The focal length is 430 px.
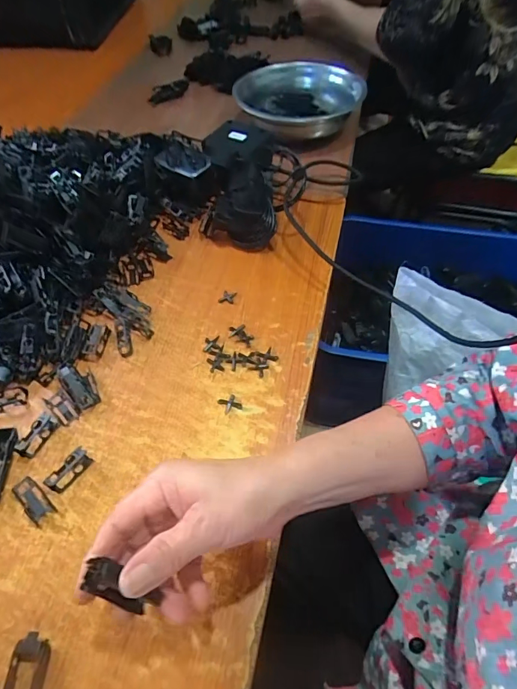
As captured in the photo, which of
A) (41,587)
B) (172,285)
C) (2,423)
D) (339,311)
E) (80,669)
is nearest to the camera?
(80,669)

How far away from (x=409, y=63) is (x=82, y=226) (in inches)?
29.40

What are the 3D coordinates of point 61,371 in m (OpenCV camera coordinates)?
(-0.195, 0.026, 0.425)

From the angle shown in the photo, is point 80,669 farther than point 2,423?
No

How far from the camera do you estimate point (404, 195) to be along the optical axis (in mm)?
1034

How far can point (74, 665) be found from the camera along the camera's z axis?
0.297m

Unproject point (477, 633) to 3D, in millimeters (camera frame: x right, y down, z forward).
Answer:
(132, 174, 260)

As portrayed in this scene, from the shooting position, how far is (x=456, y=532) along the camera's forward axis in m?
0.389

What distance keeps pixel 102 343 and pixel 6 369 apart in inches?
3.68

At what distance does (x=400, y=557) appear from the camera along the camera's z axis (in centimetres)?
40.6

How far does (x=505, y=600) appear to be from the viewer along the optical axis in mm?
245

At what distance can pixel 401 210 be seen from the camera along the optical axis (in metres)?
1.071

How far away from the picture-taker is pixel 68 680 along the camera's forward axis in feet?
0.963

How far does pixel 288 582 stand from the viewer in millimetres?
502

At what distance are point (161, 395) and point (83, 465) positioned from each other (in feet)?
0.301

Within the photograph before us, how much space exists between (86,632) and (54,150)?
54.8cm

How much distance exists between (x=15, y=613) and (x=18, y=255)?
13.81 inches

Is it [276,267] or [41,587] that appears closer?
[41,587]

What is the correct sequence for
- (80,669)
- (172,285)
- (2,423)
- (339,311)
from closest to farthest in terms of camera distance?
1. (80,669)
2. (2,423)
3. (172,285)
4. (339,311)

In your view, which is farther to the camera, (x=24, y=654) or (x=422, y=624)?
(x=422, y=624)

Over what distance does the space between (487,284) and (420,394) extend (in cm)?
85.1

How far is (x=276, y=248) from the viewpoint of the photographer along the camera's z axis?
0.550 m

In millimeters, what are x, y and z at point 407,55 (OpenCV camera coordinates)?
(292, -566, 842)
